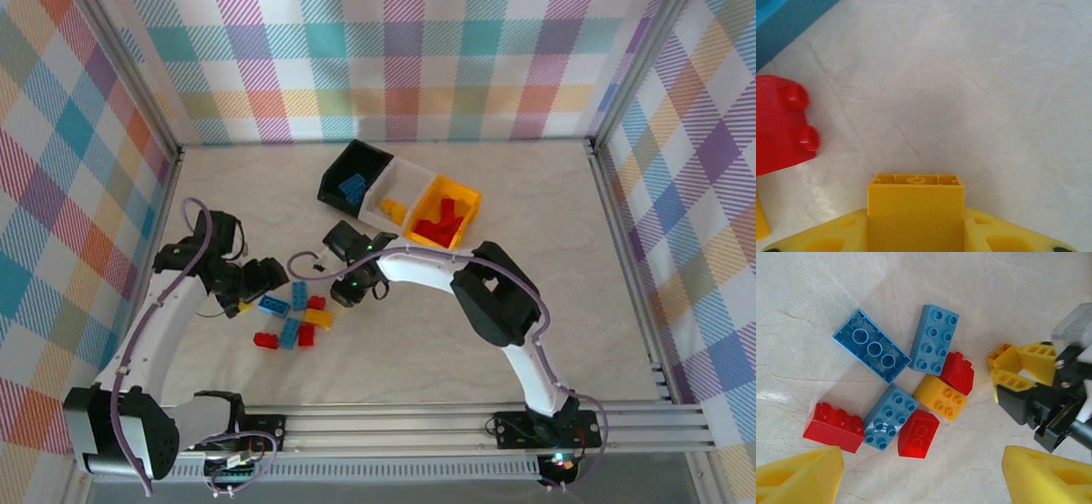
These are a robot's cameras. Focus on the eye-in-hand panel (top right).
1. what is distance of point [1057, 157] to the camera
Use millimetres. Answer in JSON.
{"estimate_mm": 95}
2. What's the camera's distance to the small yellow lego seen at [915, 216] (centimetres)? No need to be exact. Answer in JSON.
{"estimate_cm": 8}
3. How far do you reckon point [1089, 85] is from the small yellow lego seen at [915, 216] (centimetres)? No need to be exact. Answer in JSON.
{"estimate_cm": 8}
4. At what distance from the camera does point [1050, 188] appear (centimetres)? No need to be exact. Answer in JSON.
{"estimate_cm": 10}
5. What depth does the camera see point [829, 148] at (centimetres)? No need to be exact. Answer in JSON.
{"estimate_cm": 10}
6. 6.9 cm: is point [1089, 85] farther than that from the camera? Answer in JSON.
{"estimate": true}
